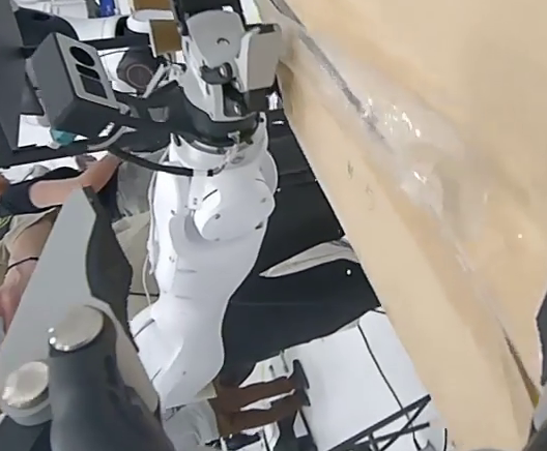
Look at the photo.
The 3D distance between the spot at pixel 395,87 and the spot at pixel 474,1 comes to 0.06 metres.
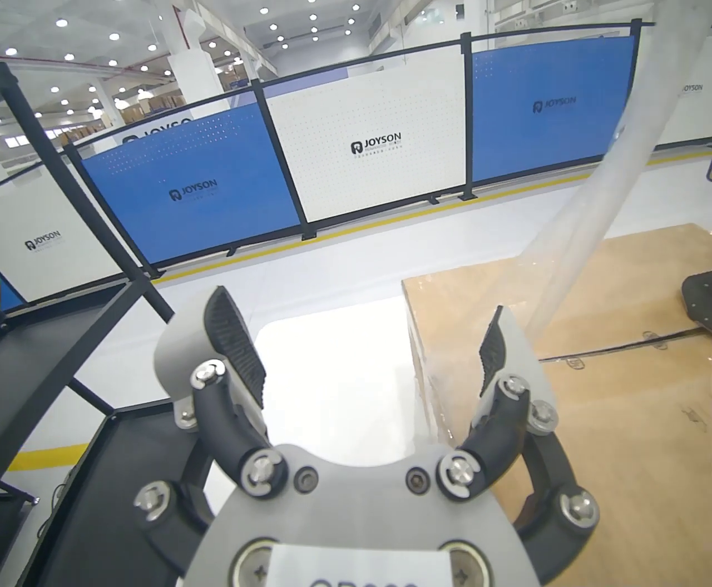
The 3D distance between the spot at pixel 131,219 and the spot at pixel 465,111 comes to 2.76 metres.
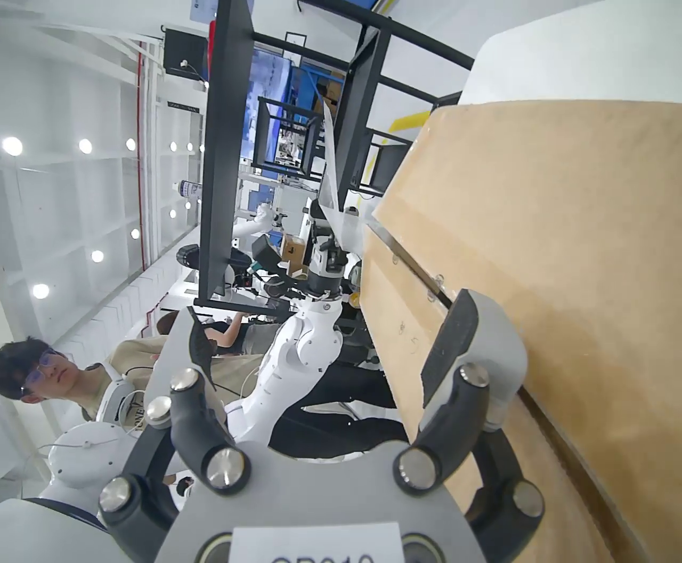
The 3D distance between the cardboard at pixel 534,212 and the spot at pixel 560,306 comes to 0.05 metres.
